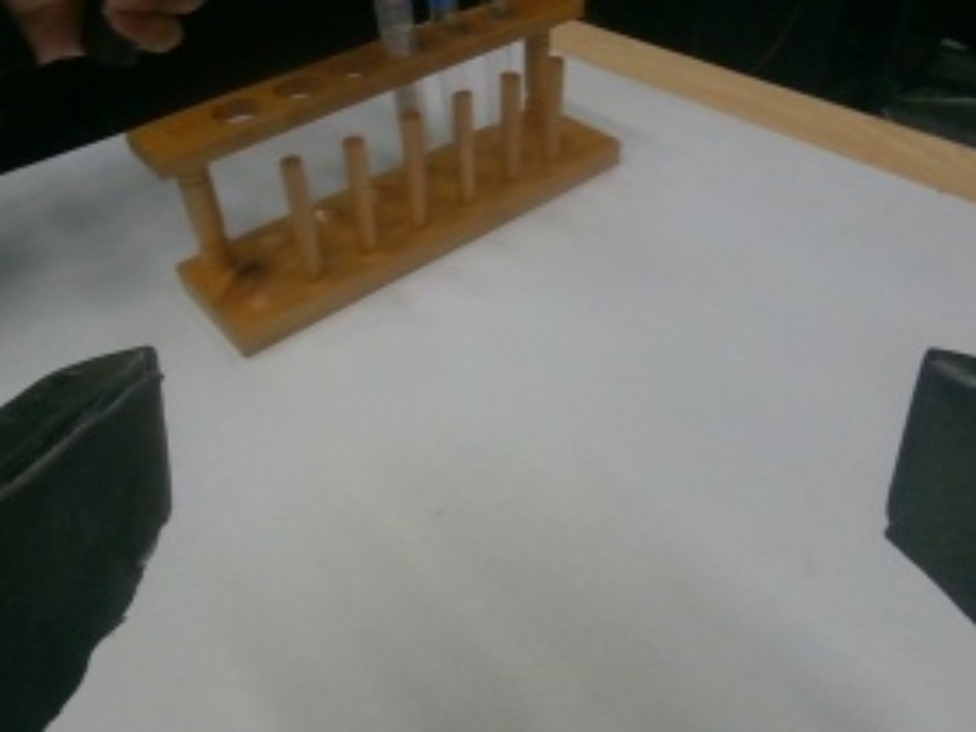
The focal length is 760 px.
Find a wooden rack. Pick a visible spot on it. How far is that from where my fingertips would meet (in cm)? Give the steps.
Where the fingertips would meet: at (509, 394), depth ≈ 11.2 cm
Wooden rack: at (267, 278), depth ≈ 35.0 cm
Ahead = object depth - fingertip depth = 35.0 - 11.2 = 23.8 cm
Right of the fingertips ≈ -9.2 cm
Down from the fingertips ≈ -3.6 cm
Total distance = √(ahead² + right² + down²) = √(23.8² + (-9.2)² + (-3.6)²) = 25.8 cm
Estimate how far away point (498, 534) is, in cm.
25.9
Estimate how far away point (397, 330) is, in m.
0.339
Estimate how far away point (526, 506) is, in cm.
26.7
